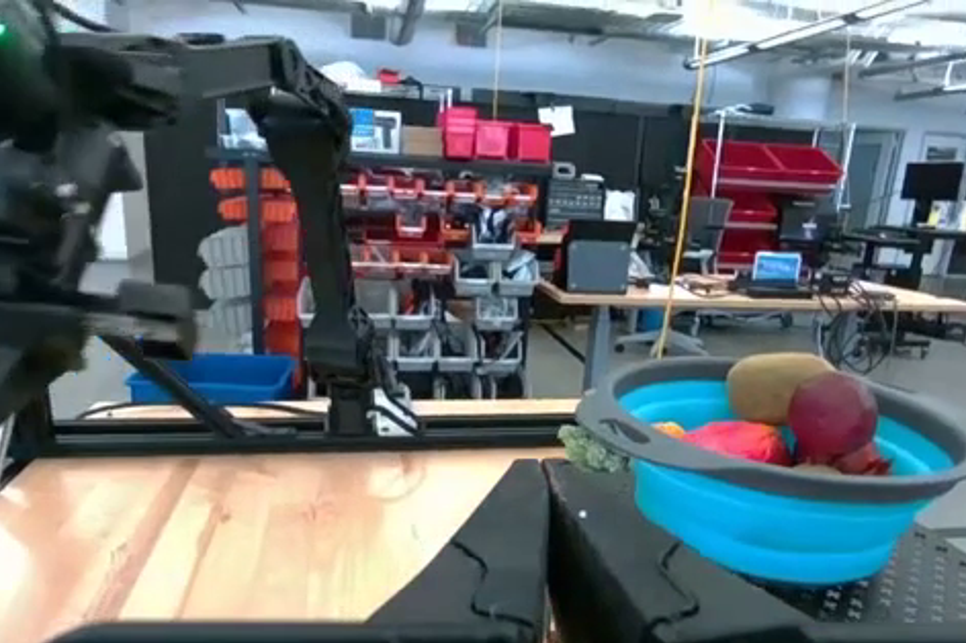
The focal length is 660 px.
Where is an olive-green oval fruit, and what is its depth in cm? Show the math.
Position in the image: (764, 377)
Edge pixels: (780, 353), (780, 422)
Size in the image = 422 - 353 = 69 px
Physical size ~ 4.5 cm
Distance = focal length * physical size / size in the image = 660 * 4.5 / 69 = 43.0 cm
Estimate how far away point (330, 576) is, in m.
0.567
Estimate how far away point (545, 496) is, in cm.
8.8
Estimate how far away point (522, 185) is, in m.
2.412
